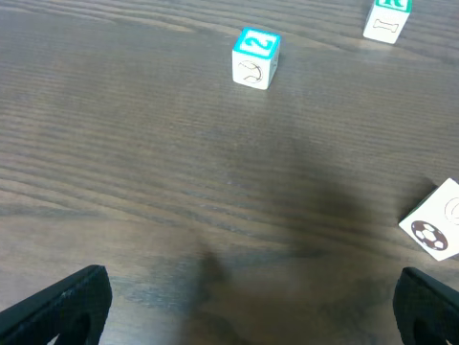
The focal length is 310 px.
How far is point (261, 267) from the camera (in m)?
0.18
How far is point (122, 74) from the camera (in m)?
0.25
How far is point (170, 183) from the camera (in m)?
0.20
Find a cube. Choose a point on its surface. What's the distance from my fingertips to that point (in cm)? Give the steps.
Where the fingertips would meet: at (247, 283), depth ~ 9.5 cm
Cube: at (257, 46), depth ~ 22.5 cm
Forward = object depth - fingertip depth = 22.5 - 9.5 = 13.0 cm
Right of the fingertips ~ 0.6 cm
Down from the fingertips ~ -12.5 cm
Total distance = sqrt(forward**2 + right**2 + down**2) = sqrt(13.0**2 + 0.6**2 + (-12.5)**2) = 18.0 cm
